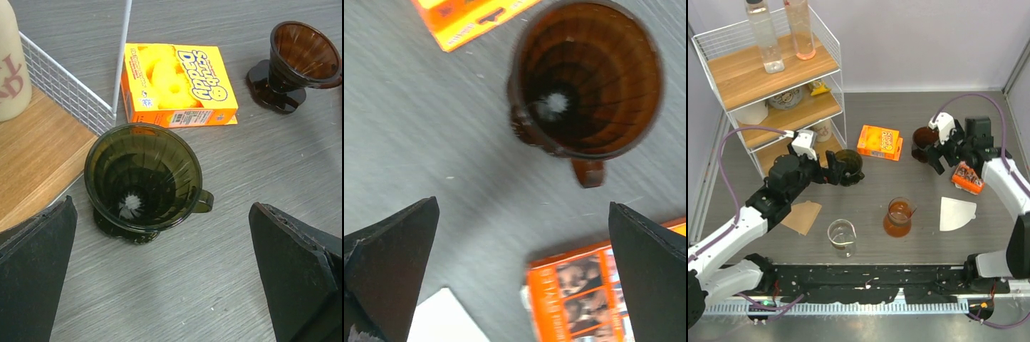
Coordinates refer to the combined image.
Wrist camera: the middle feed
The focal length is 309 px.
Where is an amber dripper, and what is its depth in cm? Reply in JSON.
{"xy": [588, 78], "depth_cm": 25.2}
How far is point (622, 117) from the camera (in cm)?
22.6
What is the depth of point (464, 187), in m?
0.266
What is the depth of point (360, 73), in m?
0.248
